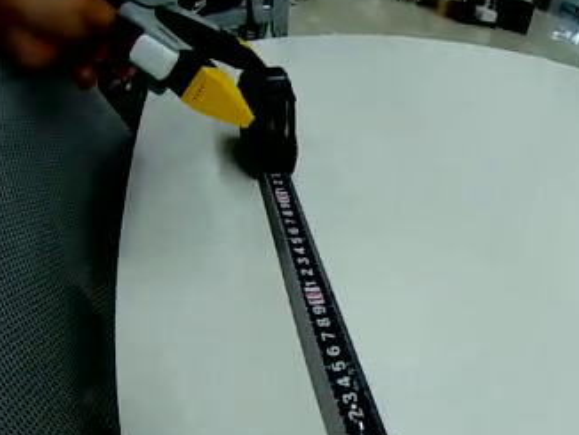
[request] Which has the larger distance to the camera, the spot at pixel (210, 318) or the spot at pixel (340, 402)?
[reply] The spot at pixel (210, 318).
[request] which of the spot at pixel (539, 284) and the spot at pixel (235, 134) does the camera see from farther away
[reply] The spot at pixel (235, 134).
[request] Can you tell how far the spot at pixel (93, 380) is from the camera, in centimetres?
[reply] About 21.2 cm.
[request] Now find how far the spot at pixel (235, 134) is from the spot at pixel (93, 380). In centimetres, please.
[reply] About 27.3 cm.
[request] Could you figure out which of the spot at pixel (364, 164) and the spot at pixel (553, 52) is farther away?
[reply] The spot at pixel (553, 52).
